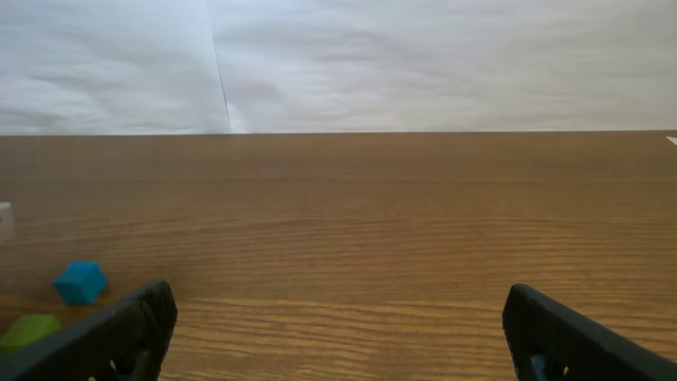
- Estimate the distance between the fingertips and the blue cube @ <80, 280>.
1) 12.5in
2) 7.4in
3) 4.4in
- 1)
